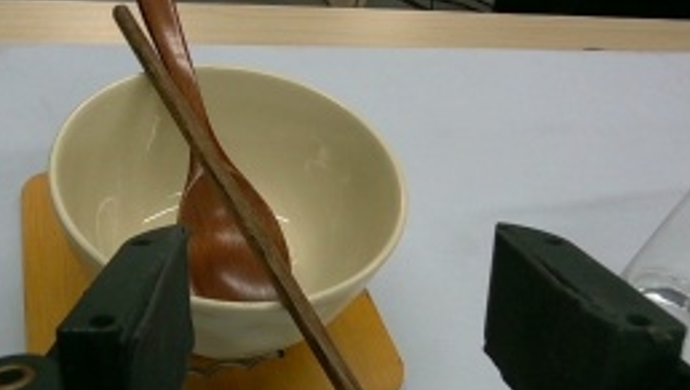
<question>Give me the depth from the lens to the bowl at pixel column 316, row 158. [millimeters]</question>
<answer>249 millimetres or so.</answer>
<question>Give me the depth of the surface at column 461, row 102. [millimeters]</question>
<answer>400 millimetres or so.</answer>
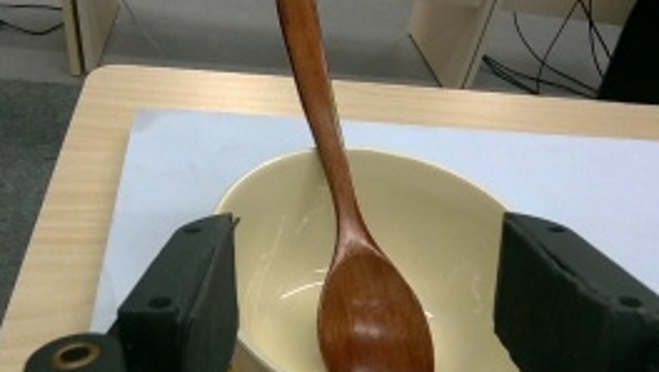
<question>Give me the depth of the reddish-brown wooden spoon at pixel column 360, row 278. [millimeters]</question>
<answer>199 millimetres or so.</answer>
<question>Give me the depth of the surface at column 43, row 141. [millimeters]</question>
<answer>1336 millimetres or so.</answer>
